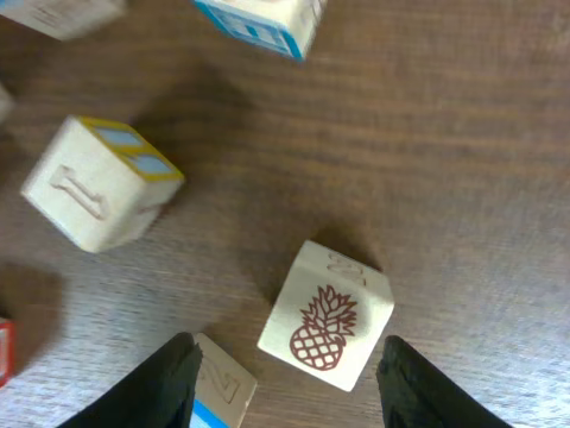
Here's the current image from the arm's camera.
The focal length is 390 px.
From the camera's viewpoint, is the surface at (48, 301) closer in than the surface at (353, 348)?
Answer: No.
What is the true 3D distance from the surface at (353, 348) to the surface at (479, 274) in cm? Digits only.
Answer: 5.4
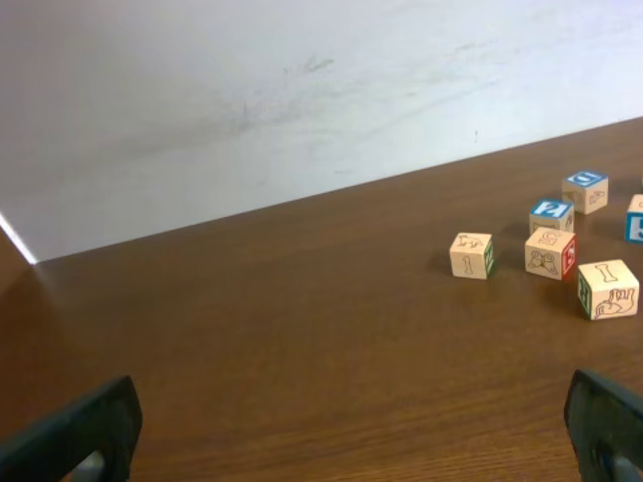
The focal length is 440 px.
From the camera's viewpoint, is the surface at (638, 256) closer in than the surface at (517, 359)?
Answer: No.
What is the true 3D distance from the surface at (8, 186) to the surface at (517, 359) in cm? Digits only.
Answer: 70.1
